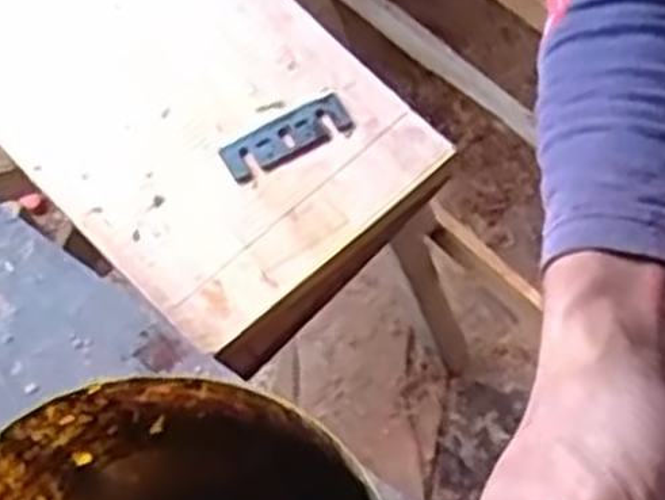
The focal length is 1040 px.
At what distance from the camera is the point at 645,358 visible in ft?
1.012

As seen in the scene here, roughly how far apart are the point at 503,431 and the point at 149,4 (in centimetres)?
90.7

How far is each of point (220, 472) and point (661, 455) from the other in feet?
0.966

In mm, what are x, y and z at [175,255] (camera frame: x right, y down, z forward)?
(-91, 4, 617)

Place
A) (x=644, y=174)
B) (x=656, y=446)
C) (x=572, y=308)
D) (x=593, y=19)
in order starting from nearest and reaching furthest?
1. (x=656, y=446)
2. (x=572, y=308)
3. (x=644, y=174)
4. (x=593, y=19)

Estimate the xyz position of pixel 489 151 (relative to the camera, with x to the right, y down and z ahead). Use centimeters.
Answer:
(24.0, -15.0, 159.5)

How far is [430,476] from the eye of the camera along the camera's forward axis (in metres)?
1.404

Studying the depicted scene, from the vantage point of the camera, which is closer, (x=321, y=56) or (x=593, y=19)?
(x=593, y=19)

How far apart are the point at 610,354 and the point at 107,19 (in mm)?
476

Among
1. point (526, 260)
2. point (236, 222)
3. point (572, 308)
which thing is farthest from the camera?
point (526, 260)

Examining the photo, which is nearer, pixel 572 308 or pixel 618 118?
pixel 572 308

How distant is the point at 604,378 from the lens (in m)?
0.293

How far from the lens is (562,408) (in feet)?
0.945

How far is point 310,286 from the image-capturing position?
617 millimetres

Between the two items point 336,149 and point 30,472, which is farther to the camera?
point 336,149

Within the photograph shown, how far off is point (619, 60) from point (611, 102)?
0.072ft

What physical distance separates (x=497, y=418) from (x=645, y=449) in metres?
1.171

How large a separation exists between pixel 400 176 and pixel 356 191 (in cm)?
2.8

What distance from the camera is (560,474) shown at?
270 millimetres

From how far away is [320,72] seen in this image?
663 millimetres

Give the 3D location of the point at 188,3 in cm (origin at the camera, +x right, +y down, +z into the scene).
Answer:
(-9.1, -15.7, 69.4)

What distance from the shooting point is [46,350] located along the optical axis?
1.869 ft

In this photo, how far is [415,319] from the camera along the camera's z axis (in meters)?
1.478
